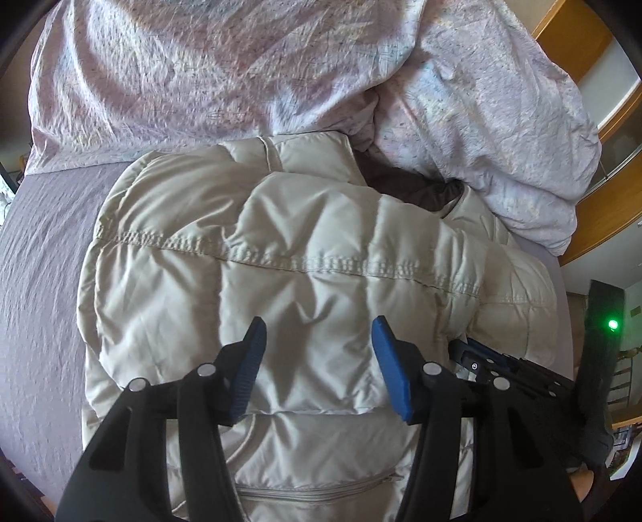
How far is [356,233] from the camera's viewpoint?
0.555ft

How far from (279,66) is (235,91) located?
5.0cm

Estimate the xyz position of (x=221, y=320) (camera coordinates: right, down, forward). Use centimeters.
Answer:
(-5.7, 3.4, 13.4)

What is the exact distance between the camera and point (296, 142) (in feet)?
0.77

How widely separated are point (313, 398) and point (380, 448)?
66 millimetres

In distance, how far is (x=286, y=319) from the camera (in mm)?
144

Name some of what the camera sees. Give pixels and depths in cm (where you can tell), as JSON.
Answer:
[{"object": "purple bedsheet", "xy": [44, 261]}, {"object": "crumpled pale pink duvet", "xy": [241, 68], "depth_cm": 17.1}, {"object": "cream quilted puffer jacket", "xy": [305, 249], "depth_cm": 16.2}]

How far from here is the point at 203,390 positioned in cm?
6.4

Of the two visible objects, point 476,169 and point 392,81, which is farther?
point 476,169

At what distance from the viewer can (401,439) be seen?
14.1 cm

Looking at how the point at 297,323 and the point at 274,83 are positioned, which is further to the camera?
the point at 274,83

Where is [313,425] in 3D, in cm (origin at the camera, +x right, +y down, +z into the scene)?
(-0.4, 10.5, 13.5)

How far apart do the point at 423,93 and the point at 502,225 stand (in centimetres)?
24.7

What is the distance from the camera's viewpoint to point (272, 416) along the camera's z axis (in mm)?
137

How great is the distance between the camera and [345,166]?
9.48 inches

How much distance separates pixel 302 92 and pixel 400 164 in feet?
0.49

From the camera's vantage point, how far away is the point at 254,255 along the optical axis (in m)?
0.15
